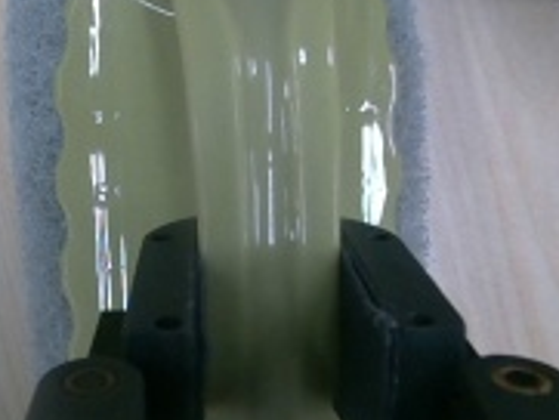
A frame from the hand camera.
Operator: What is the depth value of the spot at pixel <10, 412>? Give it in cm. Leave out the unit.
Robot: 17.2
Operator: Between the spot at pixel <390, 356> and the spot at pixel <16, 72>, which is further from where the shot was taken?
Robot: spot at pixel <16, 72>
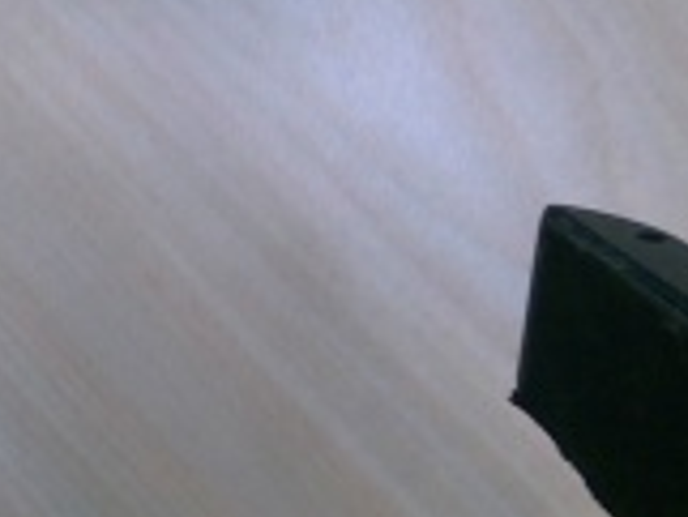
Operator: What is the depth value of the spot at pixel <459, 228>? Give it in cm. Leave out the unit.
Robot: 17.5
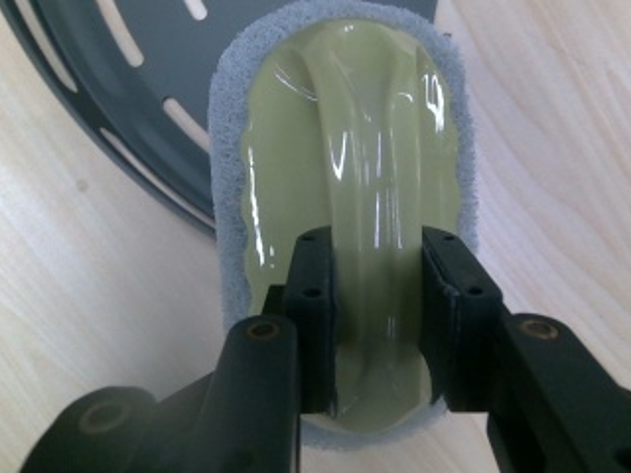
Operator: What is the depth value of the spot at pixel <221, 32>? Give it in cm. Leave out the unit.
Robot: 22.3
